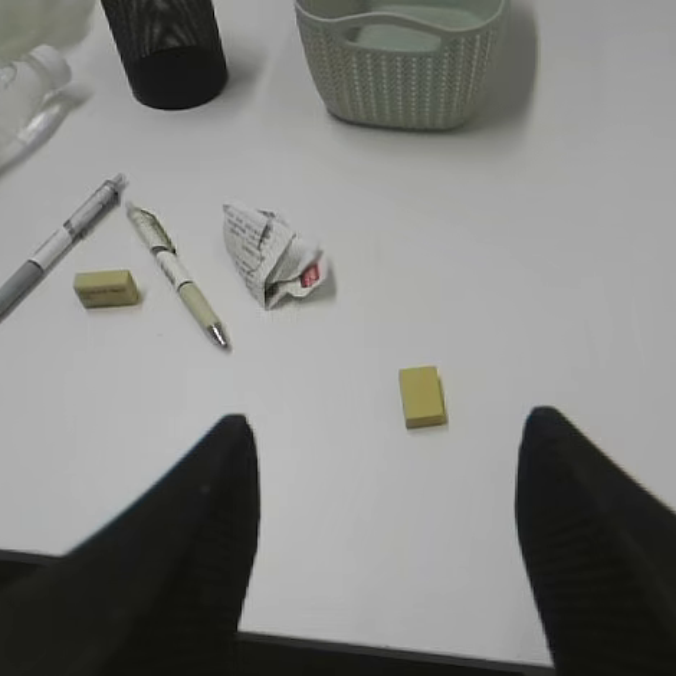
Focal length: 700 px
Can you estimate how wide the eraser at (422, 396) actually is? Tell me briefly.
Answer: 2.2 centimeters or so.
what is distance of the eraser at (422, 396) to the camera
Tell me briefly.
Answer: About 37.9 centimeters.
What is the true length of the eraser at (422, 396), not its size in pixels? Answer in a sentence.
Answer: It's 3.4 centimeters long.
